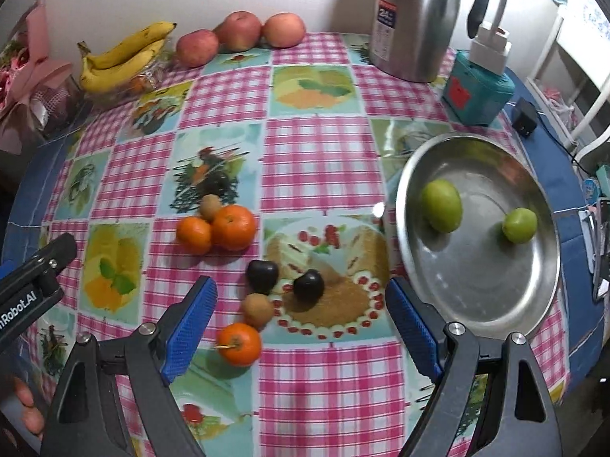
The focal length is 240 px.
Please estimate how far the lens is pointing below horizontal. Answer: 71°
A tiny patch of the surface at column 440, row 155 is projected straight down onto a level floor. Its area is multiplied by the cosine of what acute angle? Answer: 53°
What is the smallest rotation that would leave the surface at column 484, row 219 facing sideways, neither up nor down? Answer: 89°
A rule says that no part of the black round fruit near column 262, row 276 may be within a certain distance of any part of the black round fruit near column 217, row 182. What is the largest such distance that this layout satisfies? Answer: 0.080m
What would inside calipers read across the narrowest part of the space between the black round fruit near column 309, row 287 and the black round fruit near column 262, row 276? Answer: 0.013m
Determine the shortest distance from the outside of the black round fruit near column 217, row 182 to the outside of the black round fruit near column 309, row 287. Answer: 0.112m
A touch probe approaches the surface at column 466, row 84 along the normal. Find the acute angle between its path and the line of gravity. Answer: 85°
